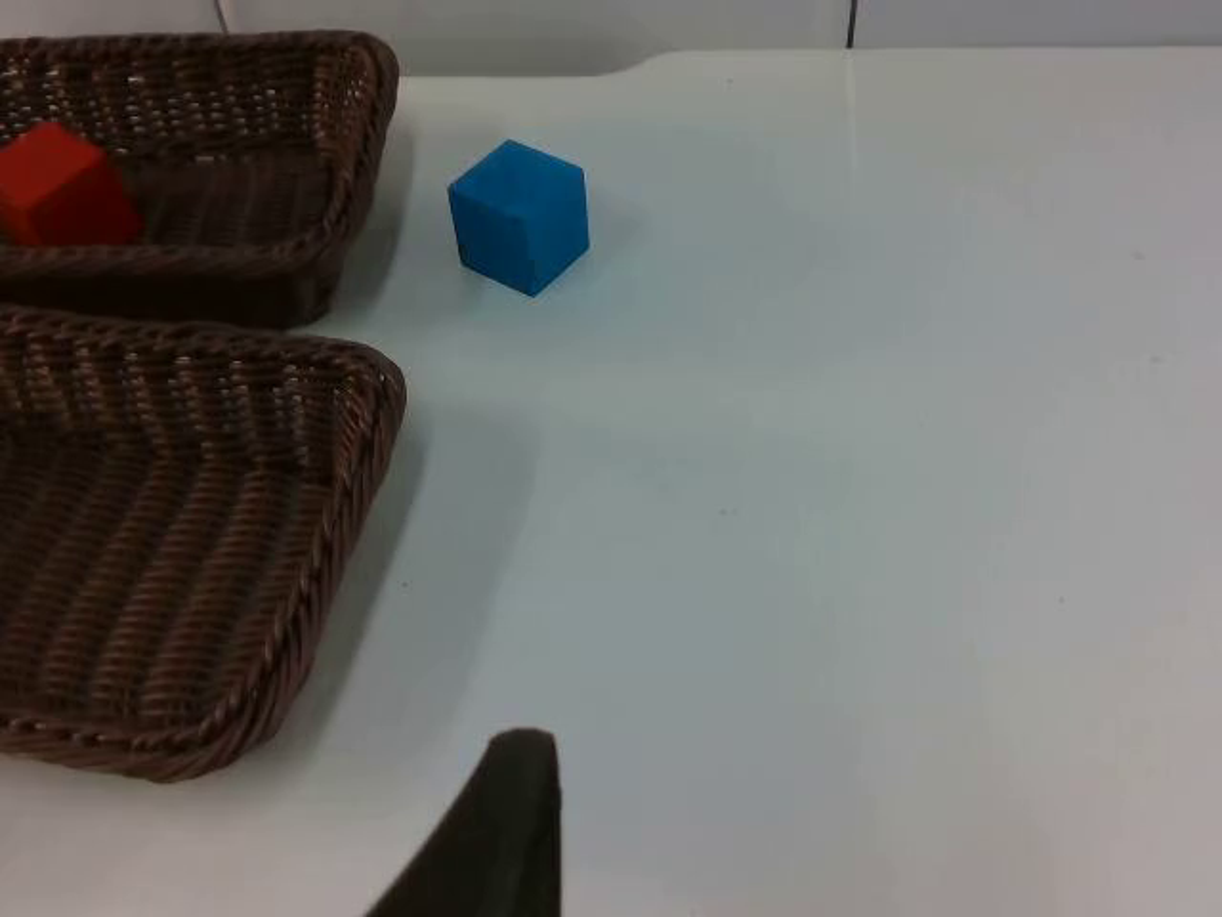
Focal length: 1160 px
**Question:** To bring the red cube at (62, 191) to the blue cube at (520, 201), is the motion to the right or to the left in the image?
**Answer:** right

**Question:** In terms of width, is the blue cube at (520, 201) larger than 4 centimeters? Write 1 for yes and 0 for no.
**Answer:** 1

